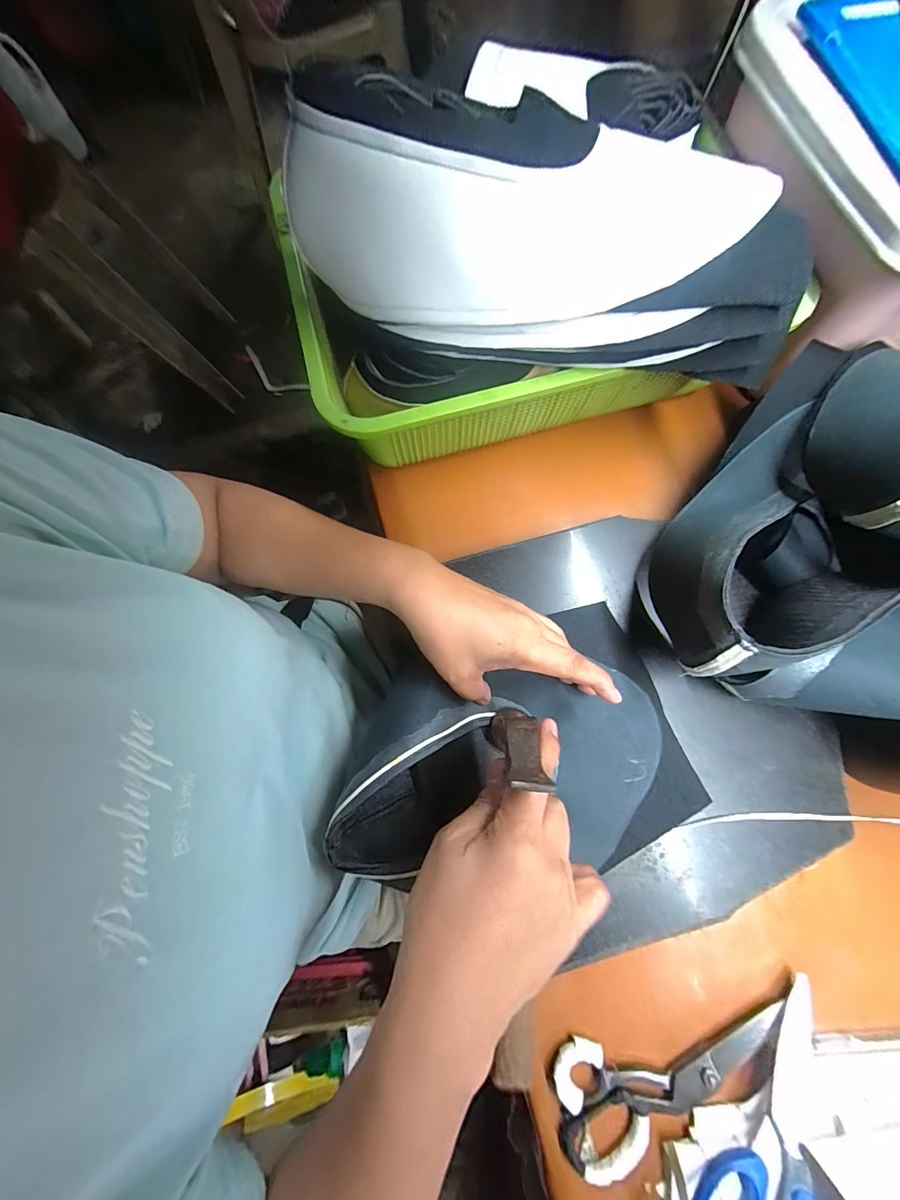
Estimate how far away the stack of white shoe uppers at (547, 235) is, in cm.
25.4
